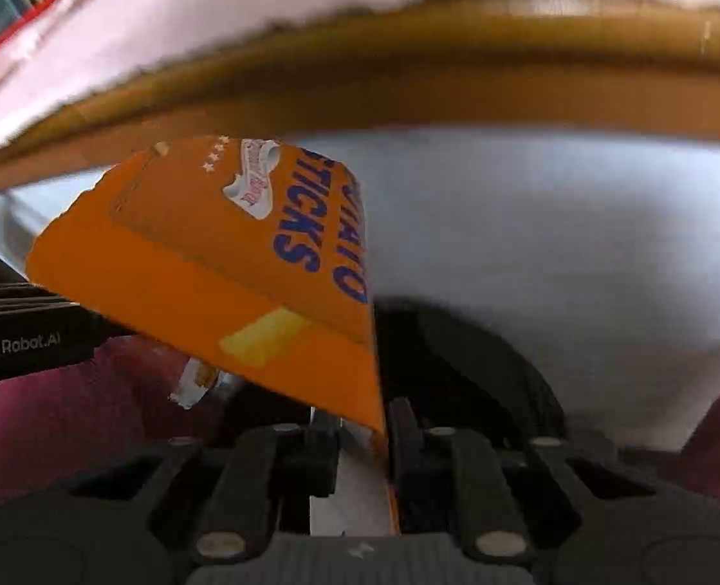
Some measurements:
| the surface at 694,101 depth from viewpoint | 5.5 inches |
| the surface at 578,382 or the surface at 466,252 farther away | the surface at 578,382 |
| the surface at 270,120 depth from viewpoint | 9.0 inches |
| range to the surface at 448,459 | 3.5 inches |
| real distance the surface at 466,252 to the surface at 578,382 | 8.2 inches |
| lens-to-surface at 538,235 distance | 11.0 inches |
